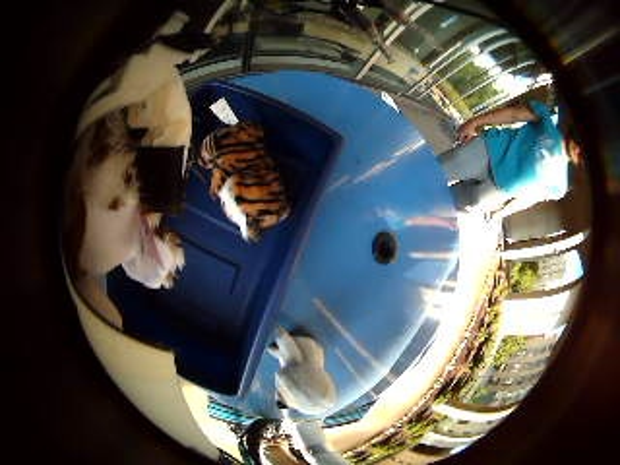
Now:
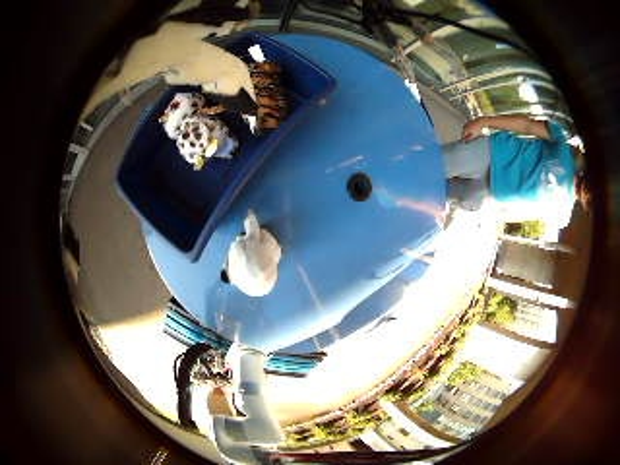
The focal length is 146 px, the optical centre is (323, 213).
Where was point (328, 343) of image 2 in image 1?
[384, 389]
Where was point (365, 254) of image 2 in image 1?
[402, 309]
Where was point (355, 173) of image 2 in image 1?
[378, 233]
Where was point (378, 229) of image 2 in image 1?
[409, 280]
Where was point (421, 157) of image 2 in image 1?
[427, 183]
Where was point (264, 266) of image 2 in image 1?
[324, 392]
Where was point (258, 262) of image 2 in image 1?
[318, 391]
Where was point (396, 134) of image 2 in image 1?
[401, 169]
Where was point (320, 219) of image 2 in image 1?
[353, 300]
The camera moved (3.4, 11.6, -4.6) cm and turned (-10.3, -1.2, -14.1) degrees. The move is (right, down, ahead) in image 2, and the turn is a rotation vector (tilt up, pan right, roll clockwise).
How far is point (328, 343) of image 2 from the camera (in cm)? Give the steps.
Match in image 1: (384, 389)
Lens distortion: too large to triangulate
Estimated depth ~ 37.9 cm
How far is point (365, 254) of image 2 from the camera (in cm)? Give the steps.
Match in image 1: (402, 309)
Lens distortion: too large to triangulate
Estimated depth ~ 38.5 cm
